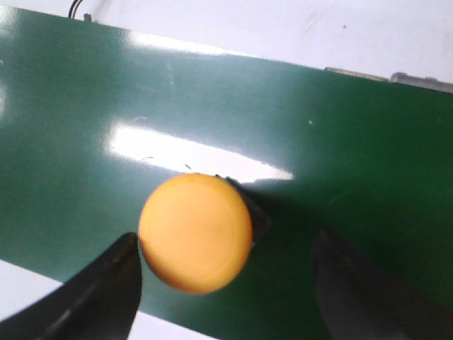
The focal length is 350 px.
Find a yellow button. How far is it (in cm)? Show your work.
Position in the image: (195, 227)
Opposite edges: (195, 173), (195, 292)
Span in the image = 292 - 173 = 119 px
Real span ≈ 3.6 cm
Distance = focal length × real span / span in the image = 350 × 3.6 / 119 = 10.6 cm
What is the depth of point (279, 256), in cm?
18.1
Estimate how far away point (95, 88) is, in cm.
20.7
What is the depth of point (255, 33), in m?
0.268
